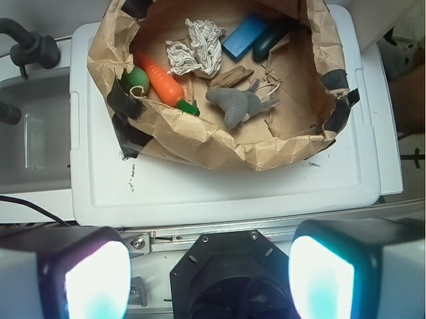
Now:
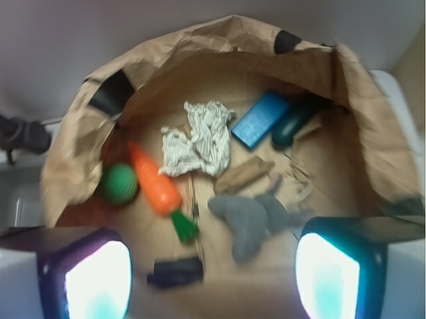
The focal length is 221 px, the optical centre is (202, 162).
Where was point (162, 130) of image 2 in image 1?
[167, 42]
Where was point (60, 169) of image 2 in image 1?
[103, 54]
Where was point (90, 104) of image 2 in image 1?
[122, 8]
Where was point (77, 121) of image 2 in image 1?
[115, 19]
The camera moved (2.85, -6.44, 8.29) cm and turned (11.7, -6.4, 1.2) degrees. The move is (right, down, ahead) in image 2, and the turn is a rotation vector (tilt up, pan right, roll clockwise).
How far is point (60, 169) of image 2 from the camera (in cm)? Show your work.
In image 1: (103, 54)
Lens distortion: too large to triangulate
Depth ~ 15.5 cm
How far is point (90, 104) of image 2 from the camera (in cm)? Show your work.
In image 1: (122, 8)
Lens distortion: too large to triangulate
Depth ~ 16.6 cm
